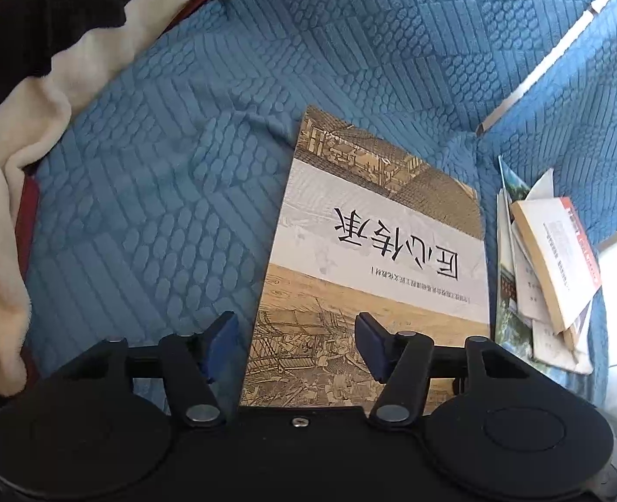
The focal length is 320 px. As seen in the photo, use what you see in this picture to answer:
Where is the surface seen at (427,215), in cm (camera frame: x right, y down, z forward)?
(9.7, -2.9, 25.2)

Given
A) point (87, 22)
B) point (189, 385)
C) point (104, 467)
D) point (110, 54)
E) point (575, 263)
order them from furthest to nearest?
1. point (575, 263)
2. point (110, 54)
3. point (87, 22)
4. point (189, 385)
5. point (104, 467)

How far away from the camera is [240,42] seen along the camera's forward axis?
0.255m

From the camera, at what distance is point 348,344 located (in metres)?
0.187

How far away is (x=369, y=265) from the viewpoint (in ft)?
0.701

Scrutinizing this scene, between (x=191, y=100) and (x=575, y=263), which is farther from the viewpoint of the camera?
(x=575, y=263)

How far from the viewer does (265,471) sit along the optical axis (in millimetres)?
46

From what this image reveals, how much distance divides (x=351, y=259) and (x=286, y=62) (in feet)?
0.652

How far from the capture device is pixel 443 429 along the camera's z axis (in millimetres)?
53

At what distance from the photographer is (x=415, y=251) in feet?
0.767

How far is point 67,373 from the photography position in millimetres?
65

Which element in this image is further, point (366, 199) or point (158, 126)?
point (366, 199)

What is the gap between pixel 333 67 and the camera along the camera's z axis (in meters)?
0.294

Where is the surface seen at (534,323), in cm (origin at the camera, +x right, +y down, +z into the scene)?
(23.4, 7.6, 26.9)

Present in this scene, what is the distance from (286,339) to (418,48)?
0.312m

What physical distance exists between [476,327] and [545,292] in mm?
119

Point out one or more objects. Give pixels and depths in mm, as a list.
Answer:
- large book (379, 245): 223 mm
- blue sofa seat (149, 206): 176 mm

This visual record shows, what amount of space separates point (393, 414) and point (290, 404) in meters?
0.115
